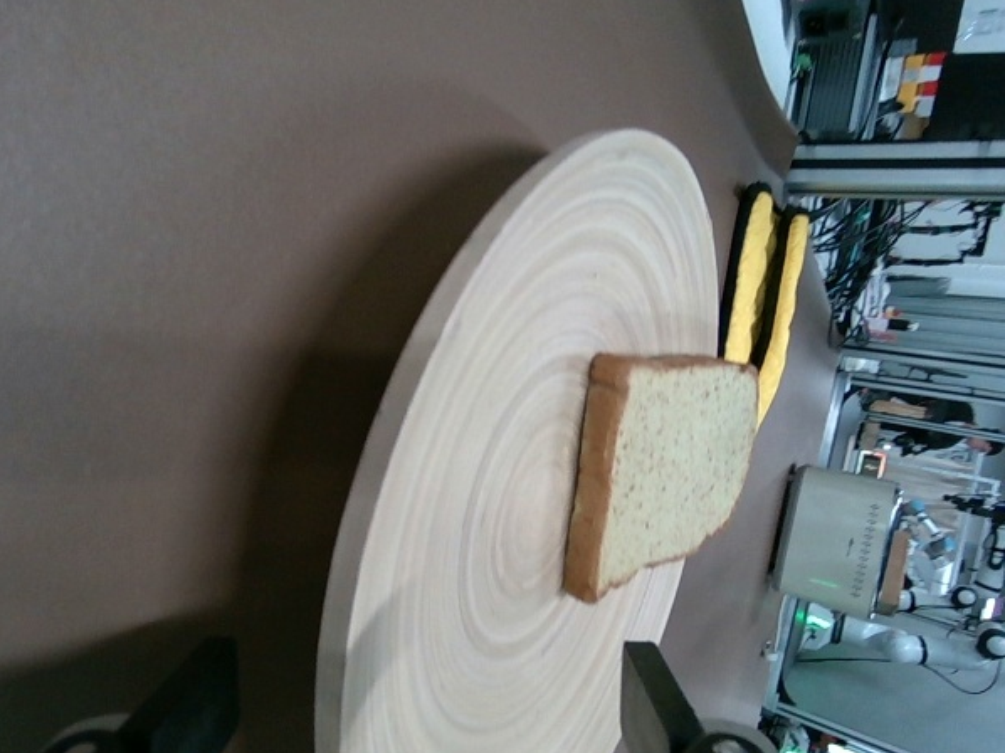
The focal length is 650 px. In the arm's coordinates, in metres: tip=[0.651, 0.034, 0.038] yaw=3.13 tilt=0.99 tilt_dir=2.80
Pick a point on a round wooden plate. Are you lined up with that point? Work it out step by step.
Round wooden plate: at (469, 678)
Where the gripper would land if lowered vertically: (379, 628)
Offset right in the image ≈ 0.048 m
Offset up in the image ≈ -0.057 m
Image right, in the arm's axes = (cos(yaw), sin(yaw)) = (cos(3.13), sin(3.13)) = (-1.000, 0.012)
Image up, in the arm's axes = (-sin(yaw), cos(yaw)) = (-0.012, -1.000)
Move = offset right × image right + offset up × image up = 0.048 × (-1.000, 0.012) + (-0.057) × (-0.012, -1.000) = (-0.047, 0.058) m
New position = tip + move = (0.651, 0.034) + (-0.047, 0.058) = (0.604, 0.092) m
Length of the move = √((-0.047)² + 0.058²) = 0.075 m
Lined up (within 0.02 m)? 0.075 ≥ 0.02, so no
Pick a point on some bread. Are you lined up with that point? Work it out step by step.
Bread: at (666, 441)
Where the gripper would land if lowered vertically: (379, 628)
Offset right in the image ≈ 0.187 m
Offset up in the image ≈ -0.013 m (measured parallel to the ground, though from here the point appears above the landing spot)
Image right, in the arm's axes = (cos(yaw), sin(yaw)) = (cos(3.13), sin(3.13)) = (-1.000, 0.012)
Image up, in the arm's axes = (-sin(yaw), cos(yaw)) = (-0.012, -1.000)
Move = offset right × image right + offset up × image up = 0.187 × (-1.000, 0.012) + (-0.013) × (-0.012, -1.000) = (-0.187, 0.015) m
New position = tip + move = (0.651, 0.034) + (-0.187, 0.015) = (0.464, 0.049) m
Length of the move = √((-0.187)² + 0.015²) = 0.188 m
Lined up (within 0.02 m)? 0.188 ≥ 0.02, so no
